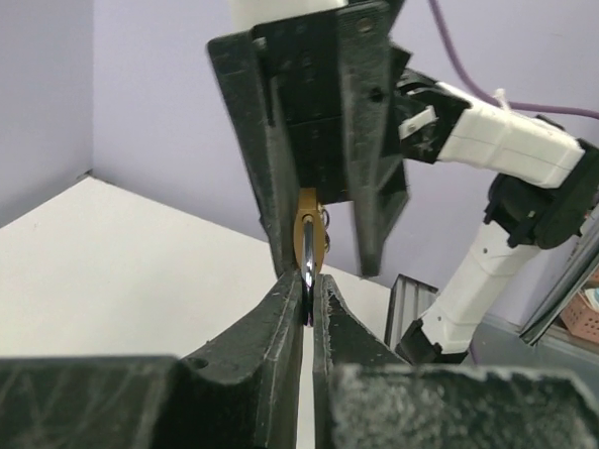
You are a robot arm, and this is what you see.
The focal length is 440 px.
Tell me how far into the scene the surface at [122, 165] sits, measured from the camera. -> ~100.3 cm
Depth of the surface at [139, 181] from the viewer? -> ~101.1 cm
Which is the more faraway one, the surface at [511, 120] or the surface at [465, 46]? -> The surface at [465, 46]
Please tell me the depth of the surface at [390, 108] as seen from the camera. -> ~21.4 cm
